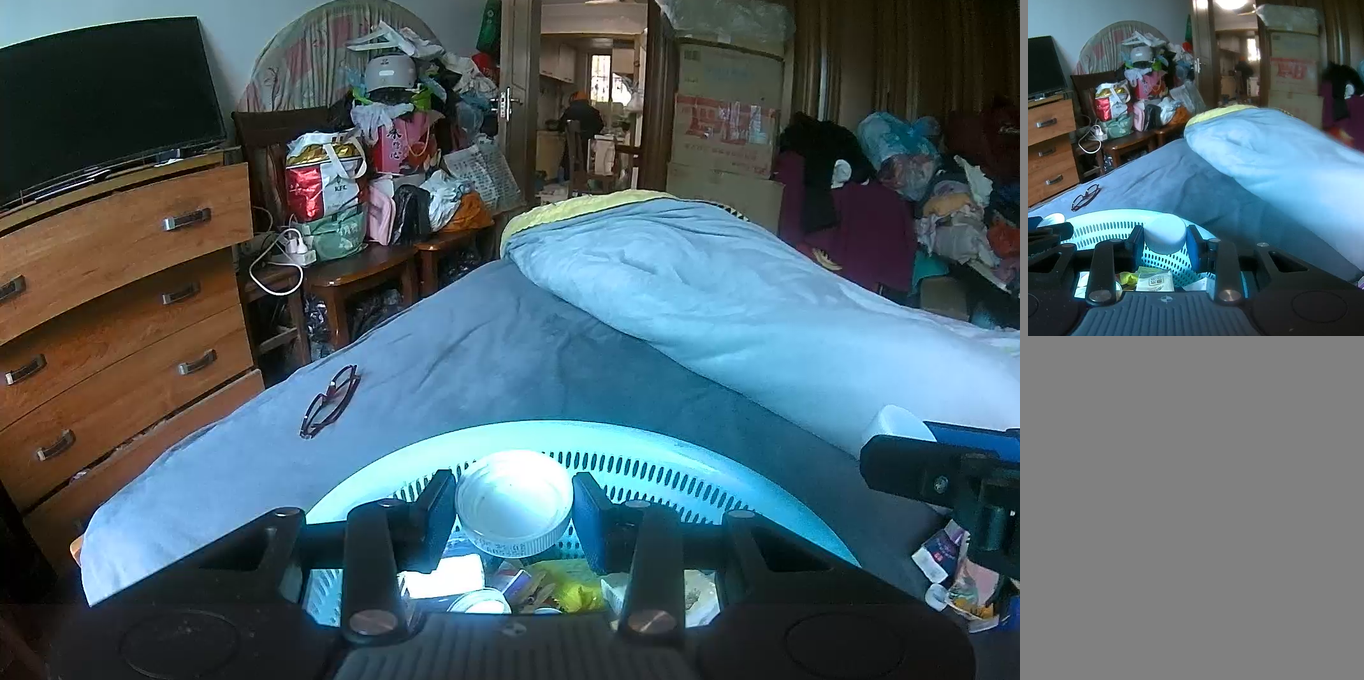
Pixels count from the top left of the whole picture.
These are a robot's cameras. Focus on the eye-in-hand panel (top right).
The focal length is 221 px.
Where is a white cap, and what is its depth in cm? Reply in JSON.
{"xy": [1165, 238], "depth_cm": 12.7}
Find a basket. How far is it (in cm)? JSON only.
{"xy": [1108, 227], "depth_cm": 39.0}
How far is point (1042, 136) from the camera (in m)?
1.005
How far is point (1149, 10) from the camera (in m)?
1.666
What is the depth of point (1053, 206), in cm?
65.2
